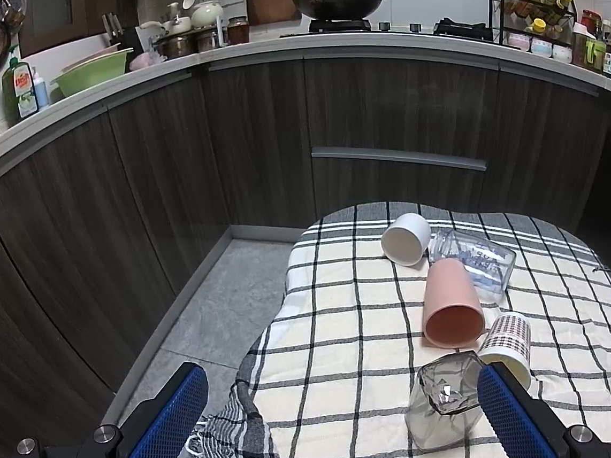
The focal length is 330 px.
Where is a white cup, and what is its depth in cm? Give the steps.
Pixel: (406, 238)
Edges: (392, 261), (421, 217)
Size in pixels = √((421 - 392)² + (261 - 217)²) = 53 px
Physical size ≈ 8.5 cm
Depth = focal length × physical size / size in pixels = 330 × 8.5 / 53 = 52.9 cm
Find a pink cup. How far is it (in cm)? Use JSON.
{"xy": [454, 320], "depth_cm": 39.7}
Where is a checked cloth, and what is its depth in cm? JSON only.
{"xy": [323, 385], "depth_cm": 36.0}
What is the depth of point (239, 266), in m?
1.309
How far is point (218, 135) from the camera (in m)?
1.101
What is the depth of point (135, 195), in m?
0.777
